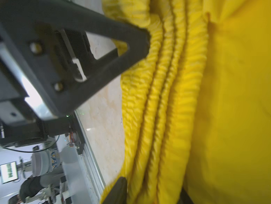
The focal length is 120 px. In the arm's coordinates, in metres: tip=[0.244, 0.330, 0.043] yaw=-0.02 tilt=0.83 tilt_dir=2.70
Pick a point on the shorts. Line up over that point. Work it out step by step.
Shorts: pixel (254, 109)
Spot straight below the gripper: (154, 177)
Gap right in the picture ~ 0.052 m
Gap up in the picture ~ 0.055 m
Picture right, in the arm's axes = (cos(yaw), sin(yaw)) = (cos(-0.02), sin(-0.02)) = (1.000, -0.020)
Picture up, in the arm's axes = (-sin(yaw), cos(yaw)) = (0.020, 1.000)
Move = gap right * picture right + gap up * picture up = 0.052 * (1.000, -0.020) + 0.055 * (0.020, 1.000) = (0.053, 0.054) m
Target = tip + move = (0.244, 0.330) + (0.053, 0.054) = (0.297, 0.384) m
Length of the move = sqrt(0.053**2 + 0.054**2) = 0.076 m
Lined up before the move (within 0.02 m)? 0.076 >= 0.02, so no
